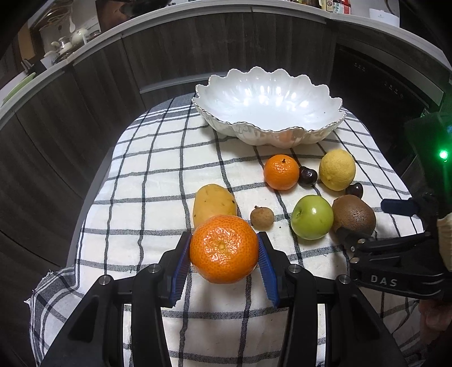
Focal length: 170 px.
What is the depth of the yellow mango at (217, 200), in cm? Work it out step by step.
Real size ~ 4.7 cm
Opposite edges: (192, 209), (233, 196)
Size in the image = sqrt((233 - 192)**2 + (209 - 196)**2) = 43 px
Depth = focal length * real size / size in the image = 170 * 4.7 / 43 = 18.6 cm
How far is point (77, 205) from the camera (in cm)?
69.3
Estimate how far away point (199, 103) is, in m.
0.275
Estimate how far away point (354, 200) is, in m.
0.153
